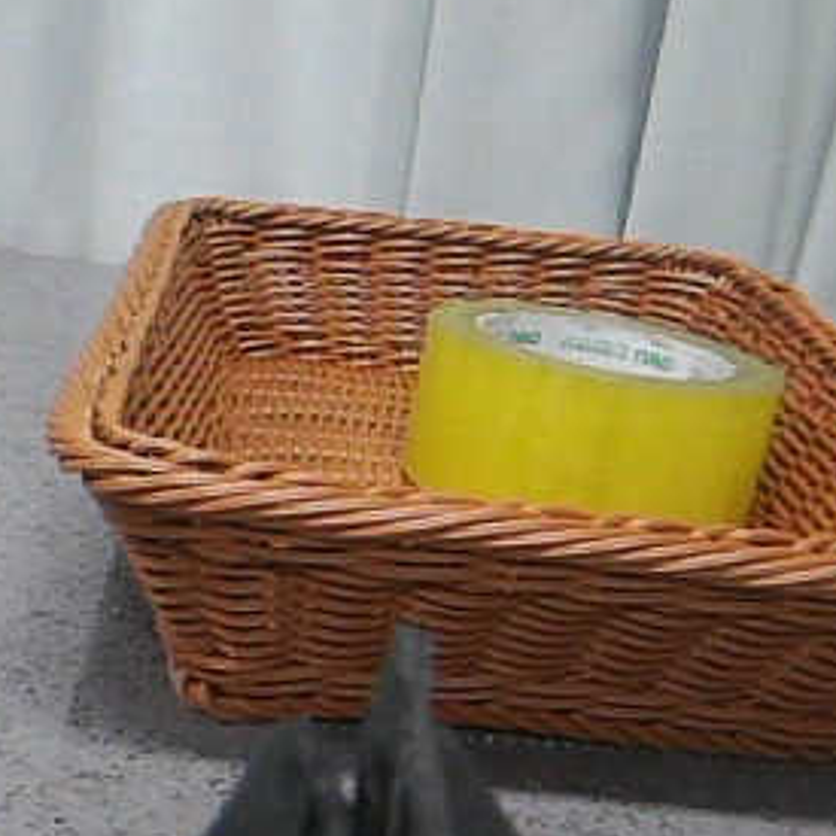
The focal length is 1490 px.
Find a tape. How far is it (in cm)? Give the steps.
Pixel: (542, 405)
Edge pixels: (416, 388), (769, 434)
Size in the image = √((769 - 416)² + (434 - 388)²) = 356 px
True size ≈ 10.5 cm
Distance from the camera = focal length · true size / size in the image = 1490 · 10.5 / 356 = 43.9 cm
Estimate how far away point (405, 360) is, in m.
0.61
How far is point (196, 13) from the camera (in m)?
0.74
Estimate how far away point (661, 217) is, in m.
0.77
